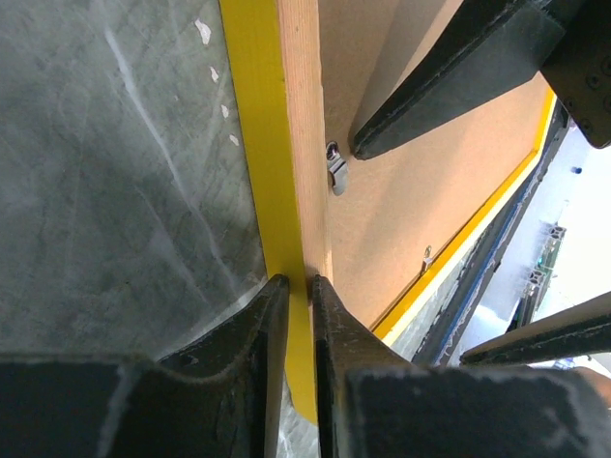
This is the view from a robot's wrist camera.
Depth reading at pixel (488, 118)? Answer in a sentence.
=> It's roughly 26.7 cm from the lens.
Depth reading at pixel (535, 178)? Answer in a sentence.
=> It's roughly 48.9 cm from the lens.
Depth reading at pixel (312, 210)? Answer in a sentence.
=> It's roughly 13.3 cm from the lens.
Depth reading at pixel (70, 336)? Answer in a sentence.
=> It's roughly 10.4 cm from the lens.
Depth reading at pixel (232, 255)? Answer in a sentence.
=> It's roughly 13.9 cm from the lens.
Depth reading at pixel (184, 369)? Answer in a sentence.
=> It's roughly 6.9 cm from the lens.
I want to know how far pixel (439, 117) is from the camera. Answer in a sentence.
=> Pixel (439, 117) sits about 14.7 cm away.
